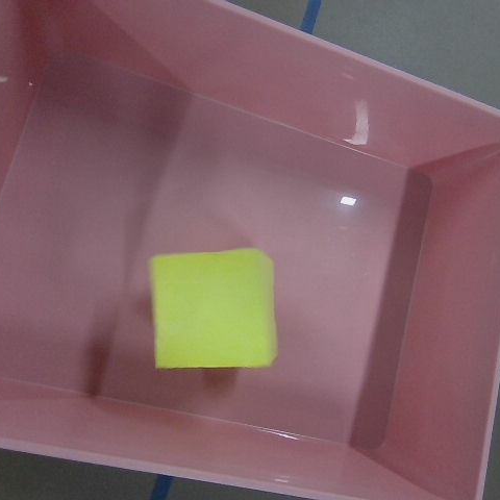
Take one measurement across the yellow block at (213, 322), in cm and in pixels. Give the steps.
True size ≈ 6.6 cm
Endpoints: (210, 252), (216, 365)
Size in the image = √((216 − 210)² + (365 − 252)²) = 113 px
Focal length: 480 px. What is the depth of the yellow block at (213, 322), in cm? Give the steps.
Depth = focal length × true size / size in the image = 480 × 6.6 / 113 = 28.0 cm
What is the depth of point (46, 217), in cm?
32.3
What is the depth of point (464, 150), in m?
0.35
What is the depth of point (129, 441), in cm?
25.6
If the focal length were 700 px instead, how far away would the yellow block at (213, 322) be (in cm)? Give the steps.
Depth = focal length × true size / size in the image = 700 × 6.6 / 113 = 40.9 cm
